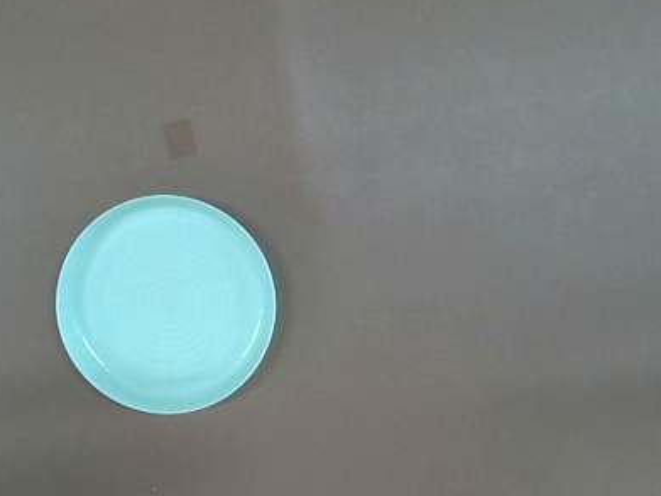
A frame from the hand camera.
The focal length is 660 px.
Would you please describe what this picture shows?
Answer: An empty, light turquoise round plate sits on a plain grayish-brown surface, with a small brown four-sided patch near it.
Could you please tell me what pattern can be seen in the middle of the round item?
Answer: Faint concentric rings
i need the depth for the green plate seen at (166, 305)
Answer: 55.0 cm.
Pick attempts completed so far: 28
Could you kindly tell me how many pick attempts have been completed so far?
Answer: So far, 28 pick attempts have been completed.
Distance of point (305, 405) from the lens?
Answer: 56.5 cm or so.
For the log: distance between the green plate seen at (166, 305) and point (305, 405)?
Answer: 14.9 cm or so.
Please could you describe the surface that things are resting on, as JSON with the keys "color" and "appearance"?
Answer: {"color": "grayish-brown", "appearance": "plain and mostly uniform"}
